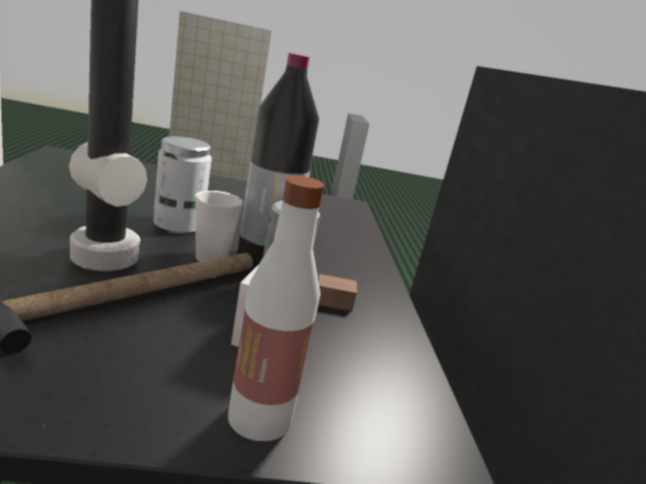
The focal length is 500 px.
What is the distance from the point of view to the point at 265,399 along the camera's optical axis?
0.42m

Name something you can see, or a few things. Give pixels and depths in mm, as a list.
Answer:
- hammer [72,299]: 552 mm
- cup [215,224]: 708 mm
- bottle [278,320]: 395 mm
- block [336,292]: 683 mm

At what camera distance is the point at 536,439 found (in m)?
0.68

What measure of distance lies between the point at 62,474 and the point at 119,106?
40.5 cm

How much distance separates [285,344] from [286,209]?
11.0 centimetres

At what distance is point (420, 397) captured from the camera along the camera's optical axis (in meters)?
0.54

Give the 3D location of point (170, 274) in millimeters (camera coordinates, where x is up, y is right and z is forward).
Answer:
(-41, -196, 641)

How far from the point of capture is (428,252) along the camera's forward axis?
1.24m

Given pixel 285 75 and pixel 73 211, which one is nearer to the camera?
pixel 285 75

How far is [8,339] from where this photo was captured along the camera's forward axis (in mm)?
472

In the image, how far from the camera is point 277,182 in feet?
2.30

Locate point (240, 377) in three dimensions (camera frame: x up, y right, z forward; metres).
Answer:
(-0.117, -0.071, 0.429)

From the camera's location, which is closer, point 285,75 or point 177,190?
point 285,75

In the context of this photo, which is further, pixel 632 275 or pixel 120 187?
pixel 120 187

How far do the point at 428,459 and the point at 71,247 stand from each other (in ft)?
1.67

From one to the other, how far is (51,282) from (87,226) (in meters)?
0.09

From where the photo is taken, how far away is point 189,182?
2.578 feet

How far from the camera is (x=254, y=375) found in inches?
16.44
